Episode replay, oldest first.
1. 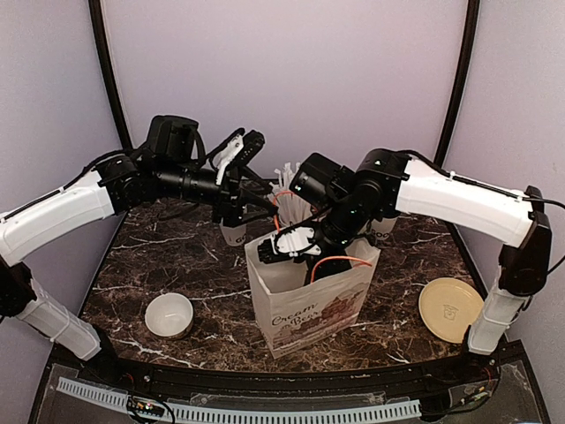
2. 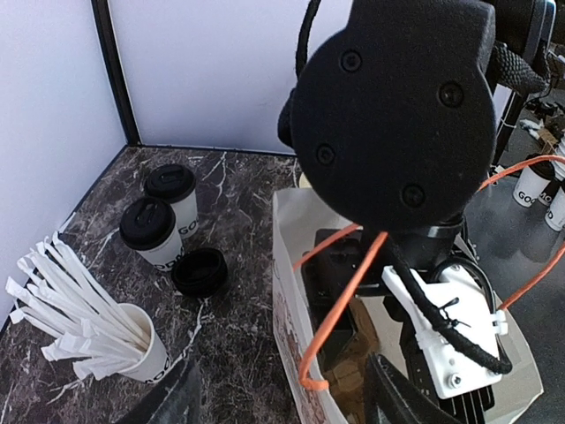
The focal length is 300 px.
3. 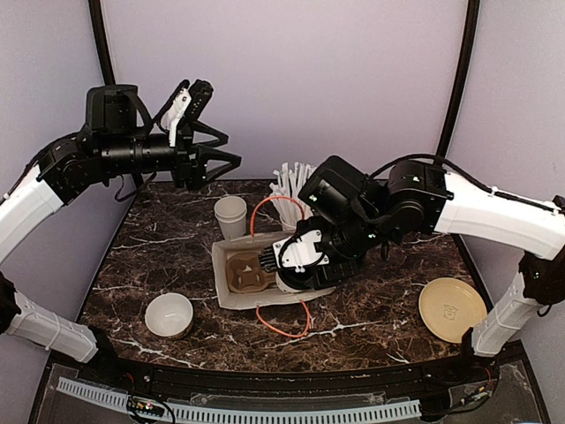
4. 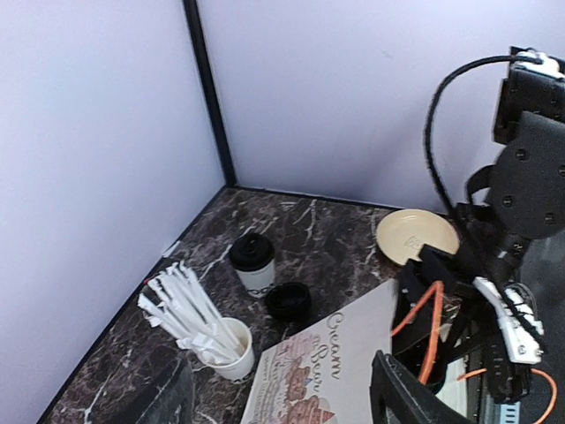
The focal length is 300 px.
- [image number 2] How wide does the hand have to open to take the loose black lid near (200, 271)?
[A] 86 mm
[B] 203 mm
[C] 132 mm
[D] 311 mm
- A
